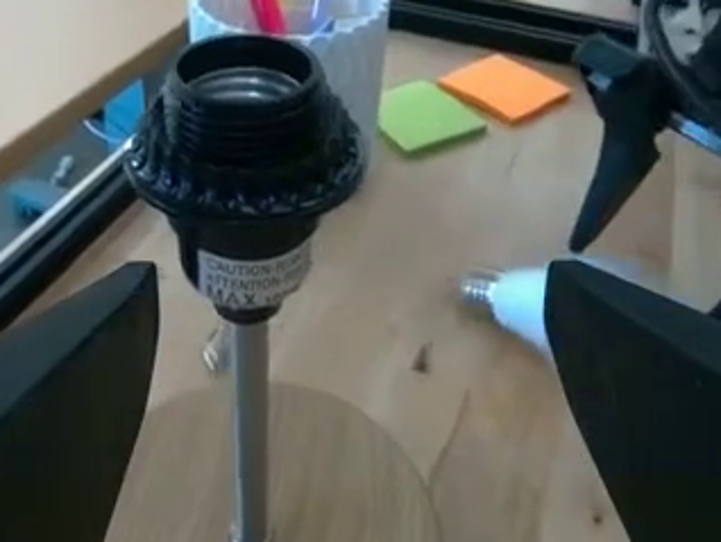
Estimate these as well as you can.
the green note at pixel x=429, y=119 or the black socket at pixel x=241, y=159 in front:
the black socket
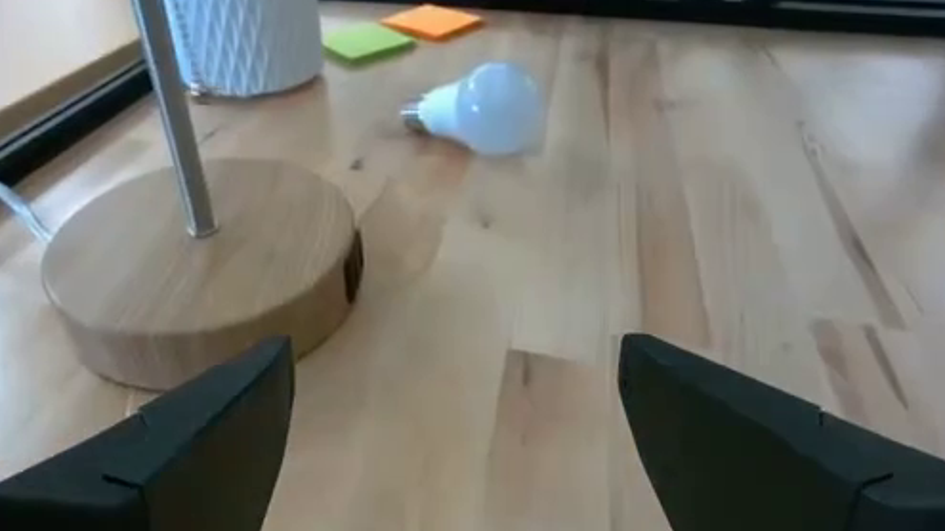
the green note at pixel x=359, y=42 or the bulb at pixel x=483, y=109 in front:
the bulb
